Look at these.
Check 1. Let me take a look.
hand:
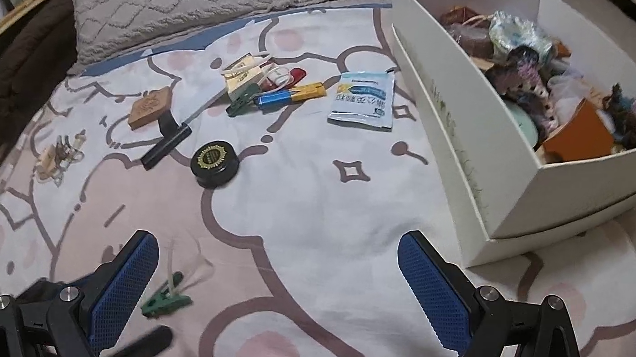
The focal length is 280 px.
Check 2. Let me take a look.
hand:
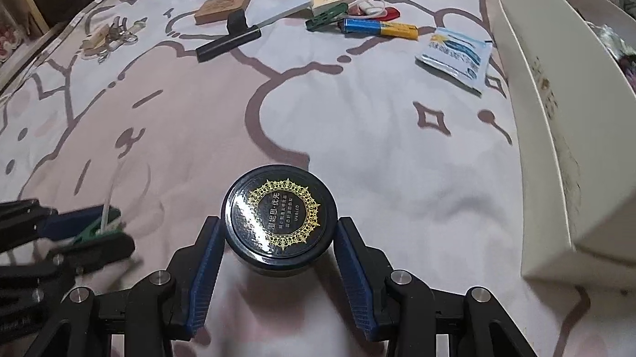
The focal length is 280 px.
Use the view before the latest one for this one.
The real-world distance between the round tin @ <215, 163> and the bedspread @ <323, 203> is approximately 11.3 centimeters.
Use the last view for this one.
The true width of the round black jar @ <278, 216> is 4.7 centimeters.
